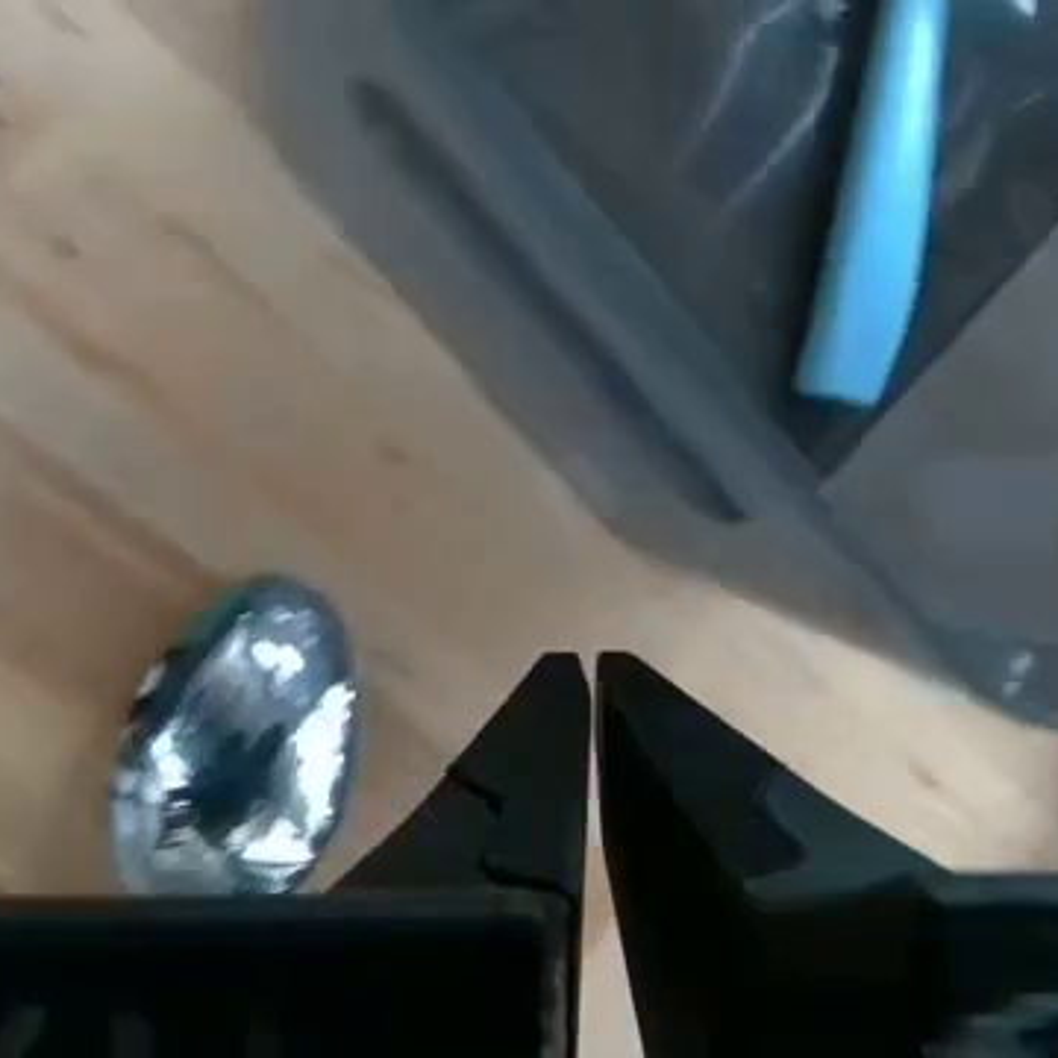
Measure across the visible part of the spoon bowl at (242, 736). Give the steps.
True size: about 3.5 cm
Opposite edges: (121, 734), (354, 734)
Size in the image = 354 - 121 = 233 px
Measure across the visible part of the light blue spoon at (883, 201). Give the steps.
True size: about 1.6 cm
Opposite edges: (839, 191), (930, 212)
Size in the image = sqrt((930 - 839)^2 + (212 - 191)^2) = 93 px
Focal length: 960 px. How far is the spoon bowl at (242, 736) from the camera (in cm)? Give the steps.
Distance from the camera = focal length * true size / size in the image = 960 * 3.5 / 233 = 14.4 cm
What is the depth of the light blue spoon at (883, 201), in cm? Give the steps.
Distance from the camera = focal length * true size / size in the image = 960 * 1.6 / 93 = 16.5 cm
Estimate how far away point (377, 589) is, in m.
0.156
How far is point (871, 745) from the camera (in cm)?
18.2
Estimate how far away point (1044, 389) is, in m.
0.186
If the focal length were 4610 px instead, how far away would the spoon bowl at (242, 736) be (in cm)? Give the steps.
Distance from the camera = focal length * true size / size in the image = 4610 * 3.5 / 233 = 69.2 cm
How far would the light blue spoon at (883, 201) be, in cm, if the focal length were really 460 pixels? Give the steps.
Distance from the camera = focal length * true size / size in the image = 460 * 1.6 / 93 = 7.9 cm
